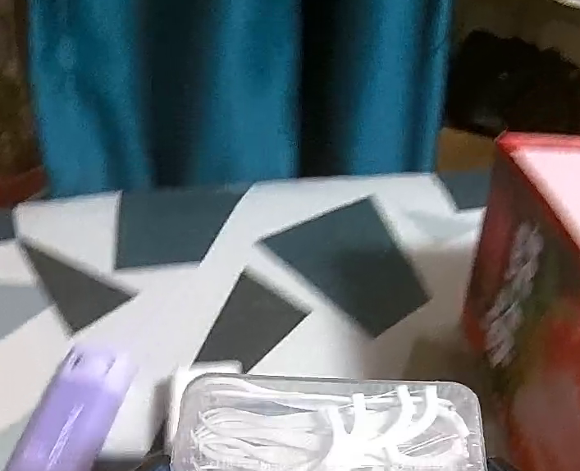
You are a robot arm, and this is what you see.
What depth would a depth sensor at the camera report for the spot at pixel (136,204)?
(A) 50 cm (B) 100 cm
(A)

How far away does the spot at pixel (530,31) sit from the point where this was shot?
(A) 165 cm (B) 113 cm
(B)

How far is the spot at pixel (136,204) from the spot at pixel (488,109)?
(A) 64 cm (B) 104 cm
(A)

How much distance separates the camera from the spot at pixel (488,109)?
(A) 53 cm (B) 164 cm (C) 93 cm
(C)

depth from camera for the spot at pixel (9,427)
(A) 114 cm (B) 221 cm (C) 30 cm (D) 59 cm
(C)

